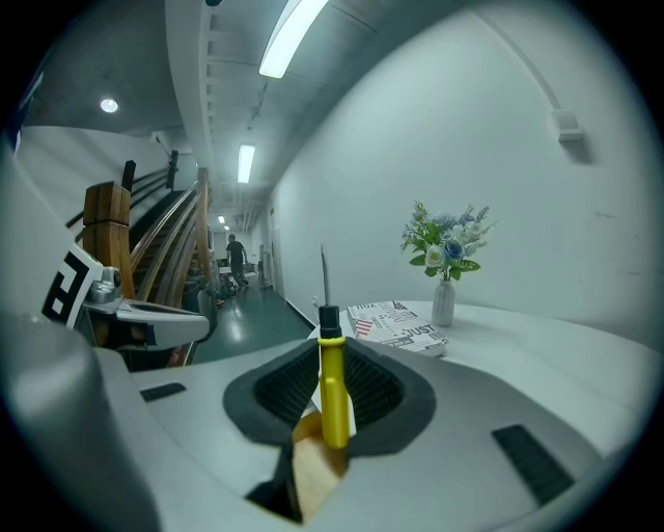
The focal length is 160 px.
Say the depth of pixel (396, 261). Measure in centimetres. It's 73 centimetres away.
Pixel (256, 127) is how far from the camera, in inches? Close to 59 inches.
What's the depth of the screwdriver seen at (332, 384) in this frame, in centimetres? Looks like 10 centimetres.
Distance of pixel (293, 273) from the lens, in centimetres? Its depth is about 212 centimetres.
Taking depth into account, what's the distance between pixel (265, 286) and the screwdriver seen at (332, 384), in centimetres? Roughly 390 centimetres in a straight line.
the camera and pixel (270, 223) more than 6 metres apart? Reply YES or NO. NO
